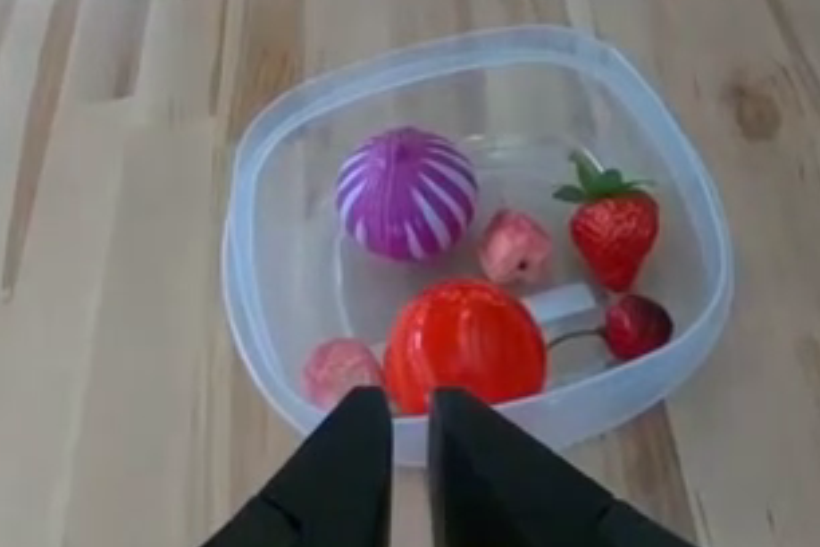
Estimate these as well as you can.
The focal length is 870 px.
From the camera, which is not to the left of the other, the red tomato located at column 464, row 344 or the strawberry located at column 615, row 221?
the strawberry
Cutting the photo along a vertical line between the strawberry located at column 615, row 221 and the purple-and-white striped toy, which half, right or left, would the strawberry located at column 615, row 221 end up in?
right
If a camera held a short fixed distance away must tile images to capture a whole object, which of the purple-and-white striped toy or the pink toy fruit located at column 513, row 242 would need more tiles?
the purple-and-white striped toy
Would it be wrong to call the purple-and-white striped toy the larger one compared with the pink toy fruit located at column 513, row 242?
no
